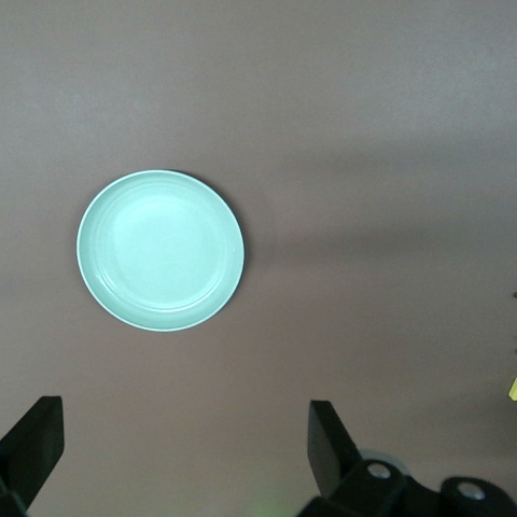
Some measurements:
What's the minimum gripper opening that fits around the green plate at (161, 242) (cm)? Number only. 19.9
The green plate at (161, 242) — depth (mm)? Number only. 515
